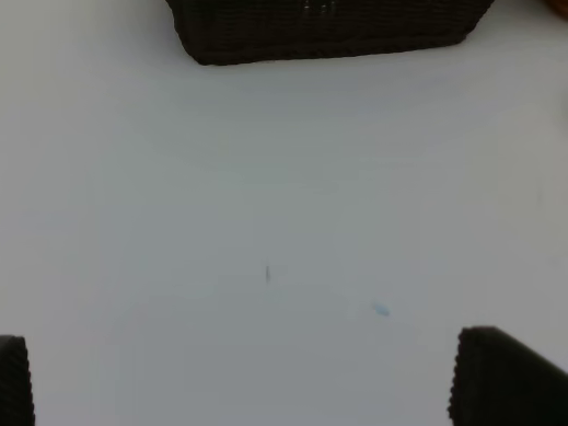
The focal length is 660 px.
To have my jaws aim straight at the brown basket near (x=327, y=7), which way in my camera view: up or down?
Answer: Up
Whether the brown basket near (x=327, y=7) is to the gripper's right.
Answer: Yep
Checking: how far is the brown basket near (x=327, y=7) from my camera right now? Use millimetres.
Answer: 348 mm
